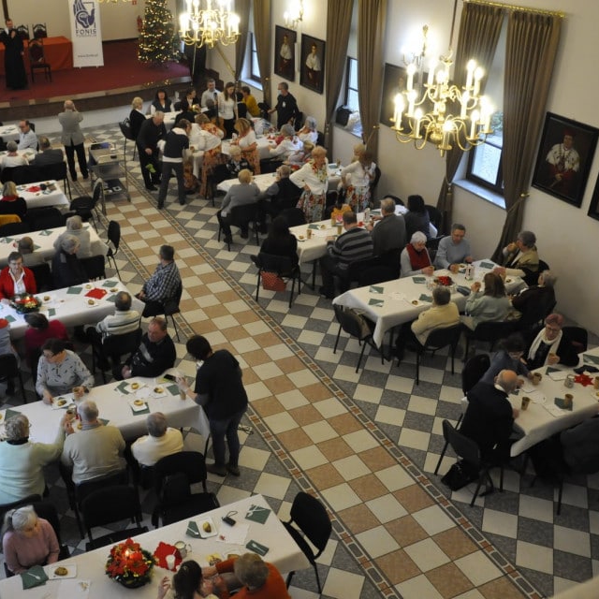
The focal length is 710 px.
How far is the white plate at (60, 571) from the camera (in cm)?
539.8
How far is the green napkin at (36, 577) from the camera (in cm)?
535.2
